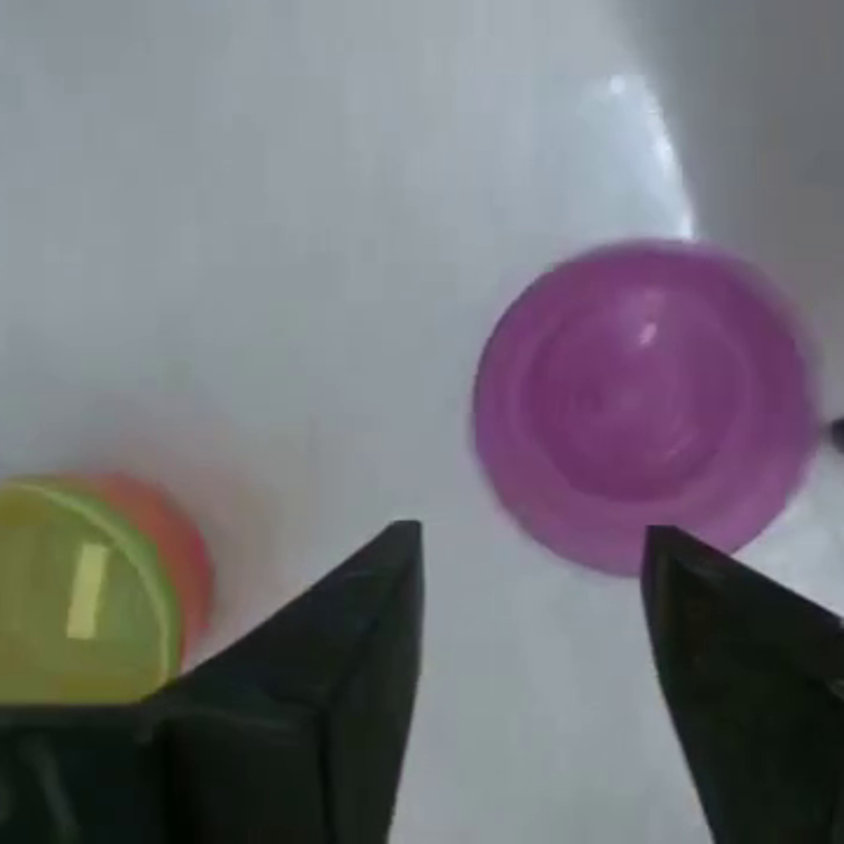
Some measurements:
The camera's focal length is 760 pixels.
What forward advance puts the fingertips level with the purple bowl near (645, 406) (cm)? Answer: About 19.7 centimeters along the axis.
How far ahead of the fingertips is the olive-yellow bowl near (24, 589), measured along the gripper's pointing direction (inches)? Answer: Estimated 7.5 inches.
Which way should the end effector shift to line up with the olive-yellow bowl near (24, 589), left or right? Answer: It's left for the olive-yellow bowl near (24, 589).
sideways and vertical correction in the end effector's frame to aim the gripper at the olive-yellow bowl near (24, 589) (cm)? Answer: The gripper should go 20.6 centimeters to the left and 12.9 centimeters down.
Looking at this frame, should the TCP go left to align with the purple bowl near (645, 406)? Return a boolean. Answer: False
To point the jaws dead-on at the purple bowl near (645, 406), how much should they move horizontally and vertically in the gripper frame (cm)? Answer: To center the purple bowl near (645, 406) on the tool axis, the gripper moves 6.3 centimeters to the right and 4.6 centimeters down.
